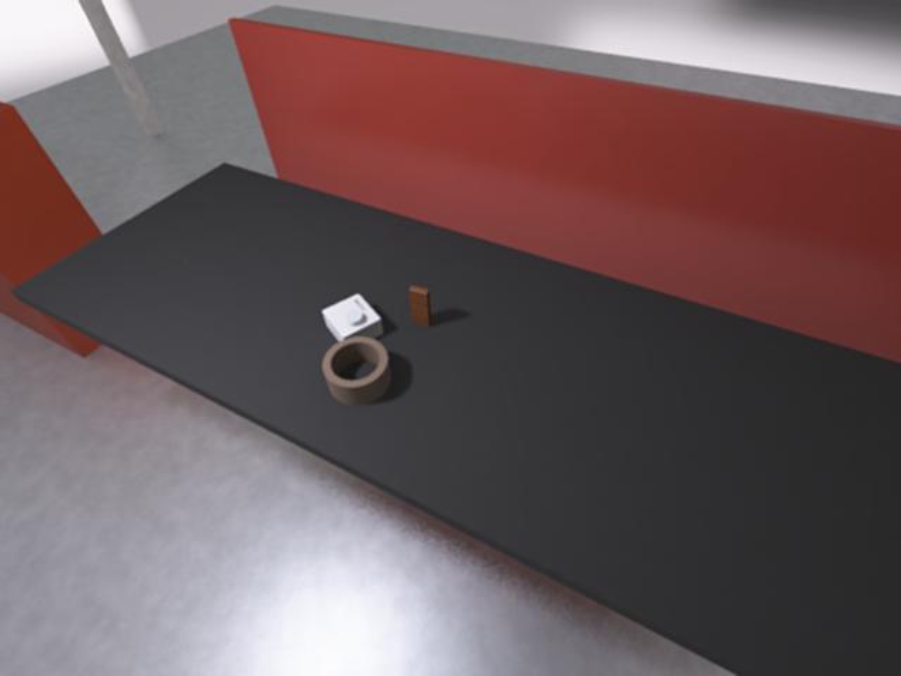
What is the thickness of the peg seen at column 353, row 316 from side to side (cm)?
Roughly 2.9 centimeters
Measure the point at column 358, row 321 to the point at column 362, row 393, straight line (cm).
Roughly 13.5 centimeters
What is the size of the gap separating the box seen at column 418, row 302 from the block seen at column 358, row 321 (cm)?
Roughly 5.6 centimeters
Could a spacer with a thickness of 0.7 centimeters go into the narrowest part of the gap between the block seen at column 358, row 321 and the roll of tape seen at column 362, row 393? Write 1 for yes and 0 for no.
1
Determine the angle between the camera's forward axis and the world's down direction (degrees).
Roughly 42 degrees
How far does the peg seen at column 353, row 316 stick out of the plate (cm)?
Roughly 1.1 centimeters
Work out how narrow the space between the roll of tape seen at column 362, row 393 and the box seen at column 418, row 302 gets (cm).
Roughly 9.8 centimeters
